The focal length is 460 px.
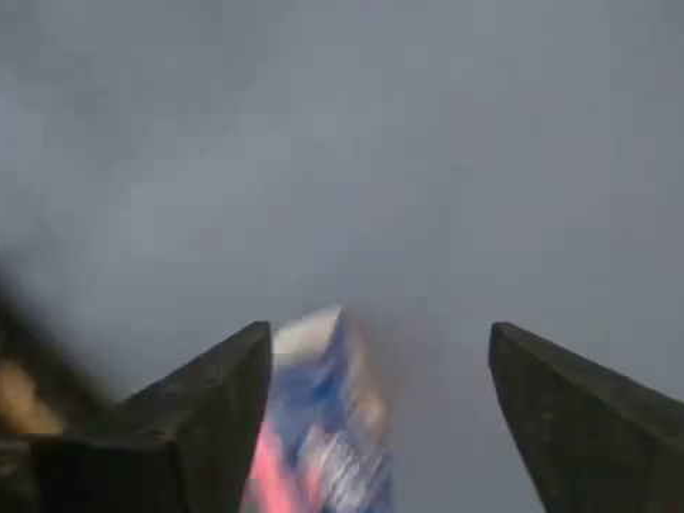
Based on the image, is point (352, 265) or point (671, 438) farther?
point (352, 265)

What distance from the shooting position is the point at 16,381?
0.27m

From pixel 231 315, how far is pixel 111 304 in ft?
0.25

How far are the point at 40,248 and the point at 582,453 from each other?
0.31m

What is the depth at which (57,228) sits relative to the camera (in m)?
0.28

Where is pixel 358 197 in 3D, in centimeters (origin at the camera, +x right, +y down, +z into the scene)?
(1.0, -3.5, 27.8)

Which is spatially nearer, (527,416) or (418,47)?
(527,416)

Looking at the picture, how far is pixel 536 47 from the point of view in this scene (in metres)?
0.27

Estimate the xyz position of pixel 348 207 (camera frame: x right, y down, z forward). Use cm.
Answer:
(0.4, -3.0, 27.9)

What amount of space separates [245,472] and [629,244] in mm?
277

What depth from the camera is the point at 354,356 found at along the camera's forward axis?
287 mm

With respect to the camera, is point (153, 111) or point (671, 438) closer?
point (671, 438)

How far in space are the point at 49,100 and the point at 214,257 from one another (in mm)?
135

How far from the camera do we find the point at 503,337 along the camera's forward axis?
9.9 centimetres

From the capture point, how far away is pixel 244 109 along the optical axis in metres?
0.27

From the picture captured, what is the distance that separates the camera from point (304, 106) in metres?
0.27

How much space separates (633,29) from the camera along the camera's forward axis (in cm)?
26.8

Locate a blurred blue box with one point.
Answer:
(314, 413)
